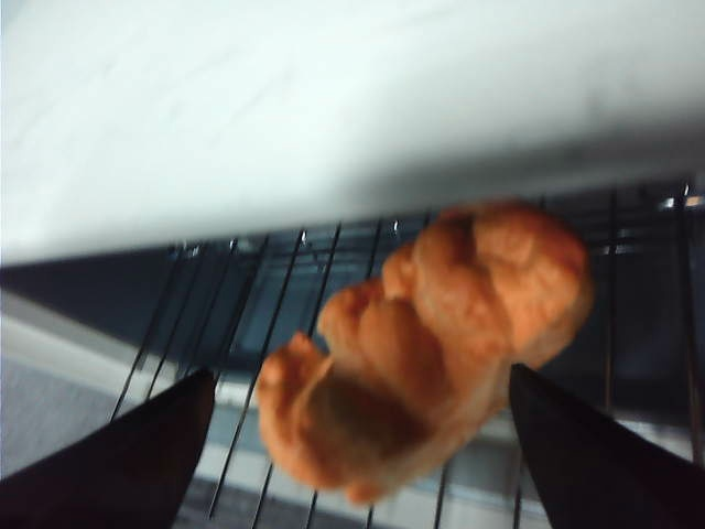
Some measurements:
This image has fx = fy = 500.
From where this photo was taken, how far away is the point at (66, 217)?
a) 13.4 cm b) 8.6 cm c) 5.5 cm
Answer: b
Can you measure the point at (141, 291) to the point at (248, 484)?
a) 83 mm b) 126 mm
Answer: b
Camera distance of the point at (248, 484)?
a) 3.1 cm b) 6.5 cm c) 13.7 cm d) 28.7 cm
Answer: d
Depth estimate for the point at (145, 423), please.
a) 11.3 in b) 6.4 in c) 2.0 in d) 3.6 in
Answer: d
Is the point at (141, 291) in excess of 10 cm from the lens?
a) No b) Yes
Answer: b
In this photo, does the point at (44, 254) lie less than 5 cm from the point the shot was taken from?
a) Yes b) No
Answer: b
